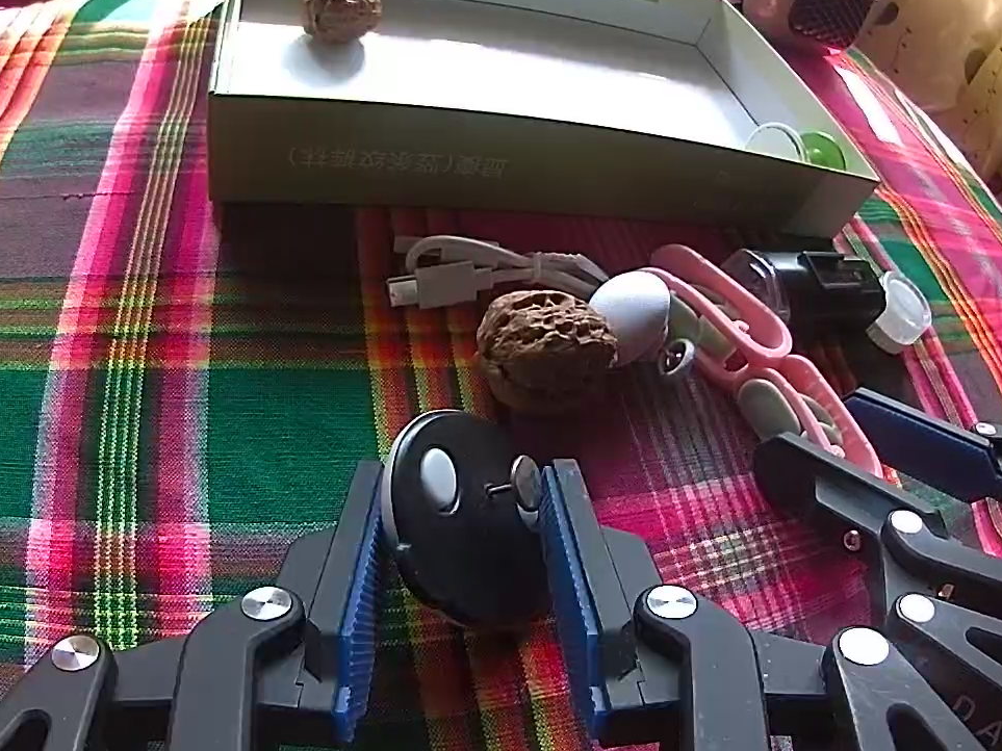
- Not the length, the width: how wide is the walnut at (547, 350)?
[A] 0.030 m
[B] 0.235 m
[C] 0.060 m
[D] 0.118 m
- [A] 0.030 m
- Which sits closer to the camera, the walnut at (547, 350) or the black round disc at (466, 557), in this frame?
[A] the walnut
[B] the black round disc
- [B] the black round disc
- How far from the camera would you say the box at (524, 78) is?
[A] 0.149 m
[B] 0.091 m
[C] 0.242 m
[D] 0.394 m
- [C] 0.242 m
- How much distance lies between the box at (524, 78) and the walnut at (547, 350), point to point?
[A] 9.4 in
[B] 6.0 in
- [B] 6.0 in
